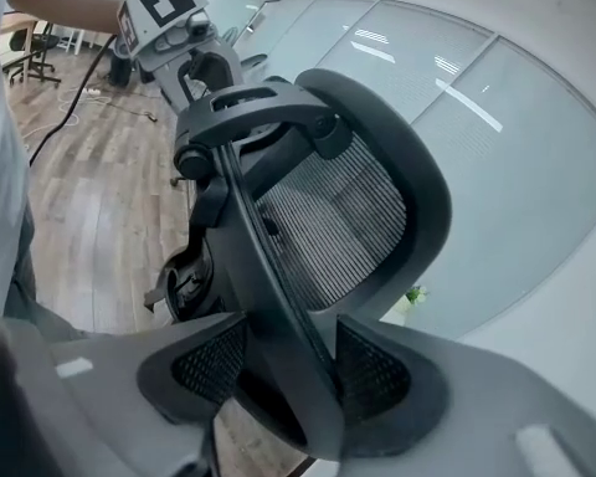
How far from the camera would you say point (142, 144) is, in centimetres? 128.3 centimetres
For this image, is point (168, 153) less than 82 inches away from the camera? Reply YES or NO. YES
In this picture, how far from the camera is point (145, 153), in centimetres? 126.5 centimetres
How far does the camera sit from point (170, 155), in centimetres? 146.5 centimetres
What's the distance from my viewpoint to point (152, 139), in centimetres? 140.6 centimetres
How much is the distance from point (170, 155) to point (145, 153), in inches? 9.4 inches
